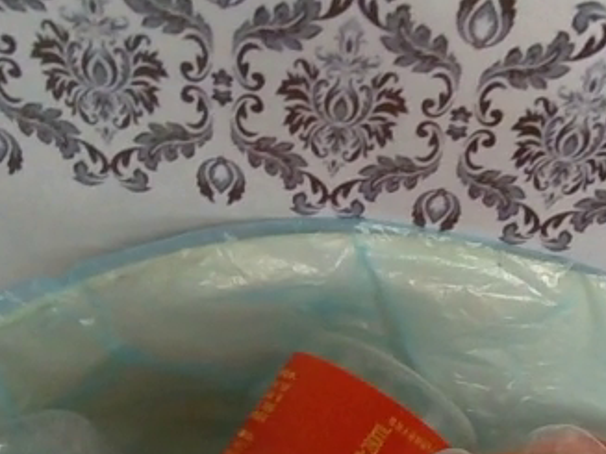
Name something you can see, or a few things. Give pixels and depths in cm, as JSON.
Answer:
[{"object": "bin", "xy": [551, 291], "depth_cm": 20.1}]

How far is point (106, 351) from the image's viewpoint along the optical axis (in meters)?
0.204

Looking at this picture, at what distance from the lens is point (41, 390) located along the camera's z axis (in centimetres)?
20.3

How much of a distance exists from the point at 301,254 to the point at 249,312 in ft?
0.074

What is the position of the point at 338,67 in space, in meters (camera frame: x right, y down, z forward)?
(0.009, -0.038, 0.181)

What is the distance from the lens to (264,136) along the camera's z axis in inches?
7.66

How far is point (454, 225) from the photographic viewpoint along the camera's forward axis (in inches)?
8.05

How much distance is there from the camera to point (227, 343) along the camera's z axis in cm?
21.1

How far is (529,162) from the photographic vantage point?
0.189m

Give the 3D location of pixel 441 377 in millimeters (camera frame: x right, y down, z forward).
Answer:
(44, 47, 223)

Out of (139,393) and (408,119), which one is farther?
(139,393)

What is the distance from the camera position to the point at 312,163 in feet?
0.650

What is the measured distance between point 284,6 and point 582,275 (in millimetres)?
108

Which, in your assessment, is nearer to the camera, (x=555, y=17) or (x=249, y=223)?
(x=555, y=17)

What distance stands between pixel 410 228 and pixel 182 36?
78 mm

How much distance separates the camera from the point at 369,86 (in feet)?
0.599

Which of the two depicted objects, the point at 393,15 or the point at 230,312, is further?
the point at 230,312

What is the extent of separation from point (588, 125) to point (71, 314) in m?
0.142
